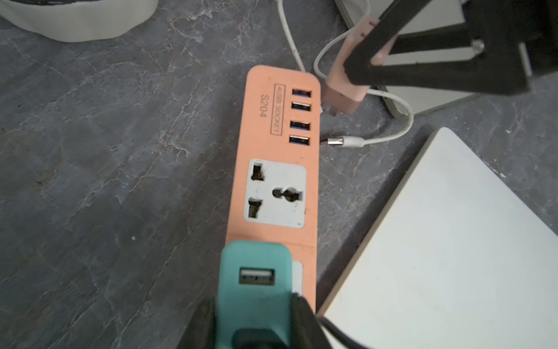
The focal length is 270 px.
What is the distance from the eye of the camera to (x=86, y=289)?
0.136m

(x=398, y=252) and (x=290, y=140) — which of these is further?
(x=398, y=252)

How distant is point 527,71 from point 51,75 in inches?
9.77

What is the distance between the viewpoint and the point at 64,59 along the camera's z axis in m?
0.159

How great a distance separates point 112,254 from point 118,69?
114 mm

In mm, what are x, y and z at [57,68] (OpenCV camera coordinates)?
(-145, -65, 156)

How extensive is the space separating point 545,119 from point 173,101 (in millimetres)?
371

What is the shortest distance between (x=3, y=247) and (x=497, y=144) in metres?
0.381

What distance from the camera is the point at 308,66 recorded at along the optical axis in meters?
0.224

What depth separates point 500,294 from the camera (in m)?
0.210

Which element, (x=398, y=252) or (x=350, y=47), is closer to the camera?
(x=350, y=47)

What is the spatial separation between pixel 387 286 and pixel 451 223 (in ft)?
0.239

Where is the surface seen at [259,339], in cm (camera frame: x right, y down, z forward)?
(-0.6, 4.5, 8.0)

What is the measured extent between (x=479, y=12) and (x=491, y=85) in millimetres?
30

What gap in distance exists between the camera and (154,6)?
0.176 metres

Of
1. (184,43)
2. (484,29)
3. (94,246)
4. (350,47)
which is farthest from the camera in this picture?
(184,43)

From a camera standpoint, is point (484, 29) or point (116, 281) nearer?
point (484, 29)

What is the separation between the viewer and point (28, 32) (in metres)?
0.155

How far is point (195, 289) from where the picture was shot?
15.5 centimetres

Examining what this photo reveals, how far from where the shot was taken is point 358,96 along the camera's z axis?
174mm

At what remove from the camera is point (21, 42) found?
0.499 feet

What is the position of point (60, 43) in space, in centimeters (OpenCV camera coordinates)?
(-14.7, -8.2, 16.0)

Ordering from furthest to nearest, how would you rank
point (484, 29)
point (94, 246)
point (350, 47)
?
point (350, 47) → point (94, 246) → point (484, 29)
